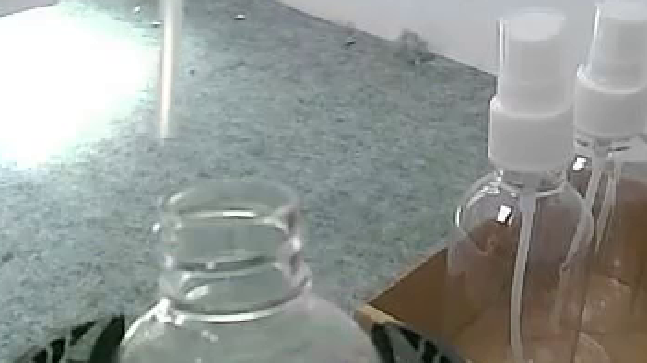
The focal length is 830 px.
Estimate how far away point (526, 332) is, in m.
0.263
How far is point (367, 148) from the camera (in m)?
0.466
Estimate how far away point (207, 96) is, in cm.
53.0
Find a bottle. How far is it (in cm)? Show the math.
Pixel: (520, 233)
Edges: (466, 192), (585, 207)
Span in the image = sqrt((585 - 466)^2 + (207 - 192)^2) = 120 px
True span: about 3.3 cm
Distance = focal length * true span / span in the image = 830 * 3.3 / 120 = 22.8 cm
